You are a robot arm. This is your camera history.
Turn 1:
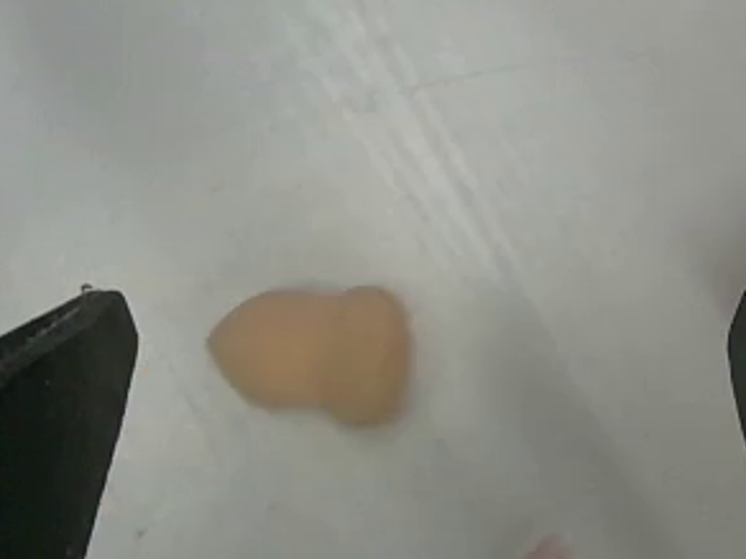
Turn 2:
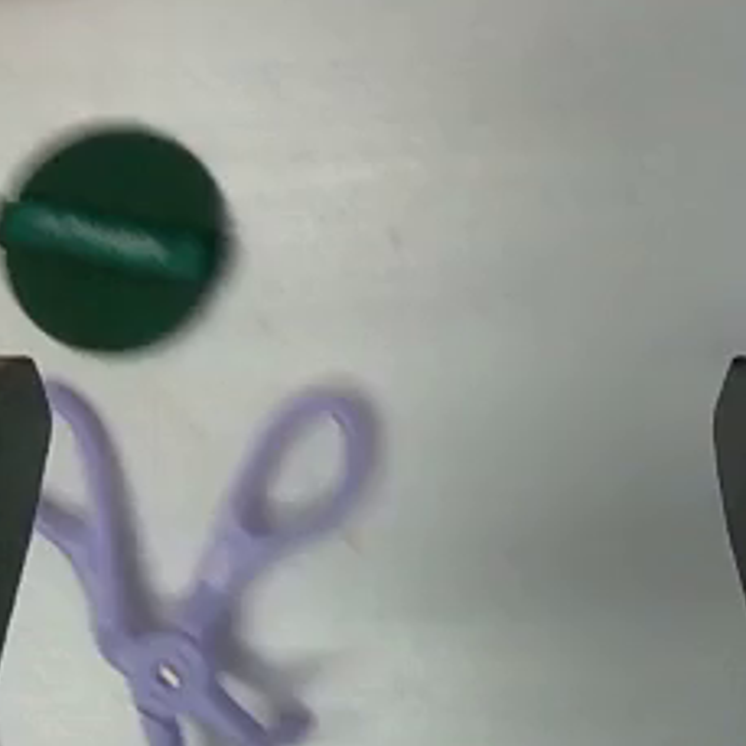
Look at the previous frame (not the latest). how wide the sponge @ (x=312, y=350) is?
33 millimeters
